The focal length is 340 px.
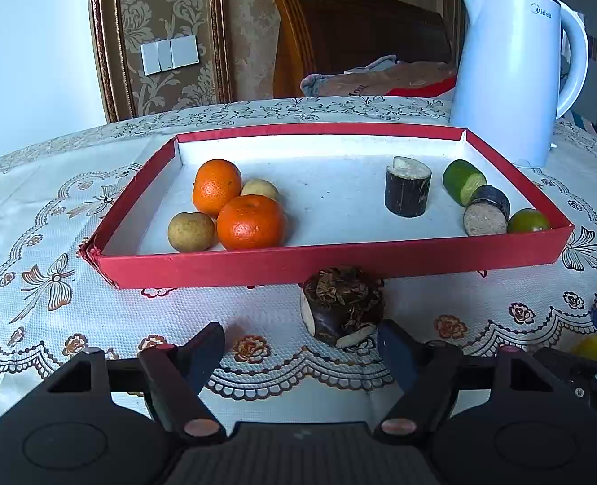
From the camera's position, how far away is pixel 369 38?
133.1 centimetres

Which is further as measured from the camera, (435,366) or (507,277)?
(507,277)

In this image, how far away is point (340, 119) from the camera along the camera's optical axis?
452mm

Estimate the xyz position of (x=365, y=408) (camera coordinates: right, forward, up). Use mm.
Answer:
(29, 133, -73)

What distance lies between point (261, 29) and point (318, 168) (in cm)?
100.9

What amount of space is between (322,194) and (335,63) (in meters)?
1.136

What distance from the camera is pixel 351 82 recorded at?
1023mm

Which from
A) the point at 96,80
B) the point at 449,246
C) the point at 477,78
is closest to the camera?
the point at 449,246

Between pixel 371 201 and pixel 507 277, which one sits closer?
pixel 507 277

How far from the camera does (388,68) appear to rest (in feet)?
4.200

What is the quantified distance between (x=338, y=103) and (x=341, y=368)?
0.488 m

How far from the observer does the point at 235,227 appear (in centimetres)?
19.6

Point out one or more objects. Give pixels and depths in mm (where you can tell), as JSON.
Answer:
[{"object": "wooden chair", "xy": [349, 34], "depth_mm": 1222}, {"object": "red tray", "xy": [331, 259], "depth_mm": 178}, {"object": "white kettle", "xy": [515, 70], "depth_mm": 293}, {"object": "dark brown water chestnut", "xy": [343, 306]}]

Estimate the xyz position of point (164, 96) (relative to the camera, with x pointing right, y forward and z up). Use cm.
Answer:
(-37.8, 83.3, 41.3)

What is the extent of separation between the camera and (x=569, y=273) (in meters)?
0.190

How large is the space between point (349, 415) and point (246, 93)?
1162 millimetres

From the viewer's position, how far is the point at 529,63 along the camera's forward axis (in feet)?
0.924

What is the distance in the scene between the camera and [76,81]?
64.5 centimetres
